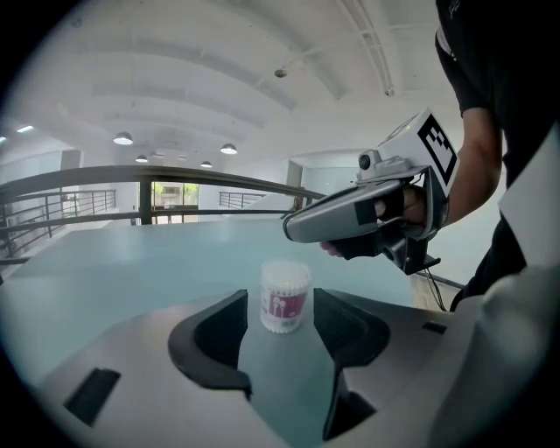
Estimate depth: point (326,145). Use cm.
281 cm.

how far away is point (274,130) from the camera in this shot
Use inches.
150 in.

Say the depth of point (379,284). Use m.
0.25 m.

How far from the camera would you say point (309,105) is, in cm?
286 cm.

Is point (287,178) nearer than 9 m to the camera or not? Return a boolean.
True

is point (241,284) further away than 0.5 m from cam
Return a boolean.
False

